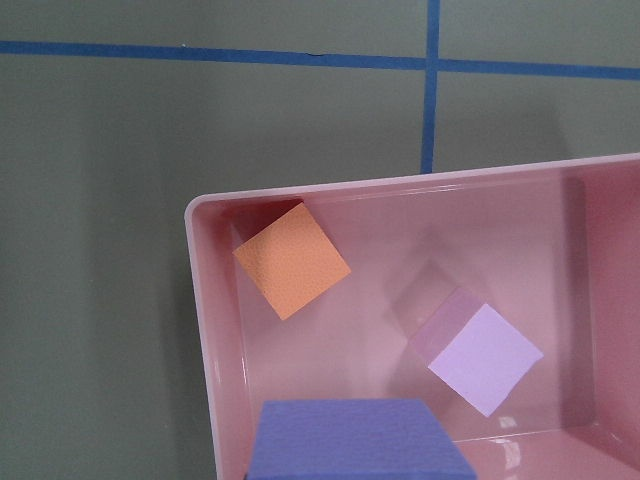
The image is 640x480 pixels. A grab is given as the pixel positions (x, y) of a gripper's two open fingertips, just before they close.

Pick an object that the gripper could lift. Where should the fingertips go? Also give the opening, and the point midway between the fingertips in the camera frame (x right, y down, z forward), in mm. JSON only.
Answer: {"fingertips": [[437, 384], [506, 312]], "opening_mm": 78, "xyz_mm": [121, 85, 369]}

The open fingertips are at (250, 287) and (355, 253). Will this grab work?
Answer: Yes

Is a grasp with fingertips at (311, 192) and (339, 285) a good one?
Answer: No

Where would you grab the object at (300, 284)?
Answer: [[257, 292], [333, 227]]

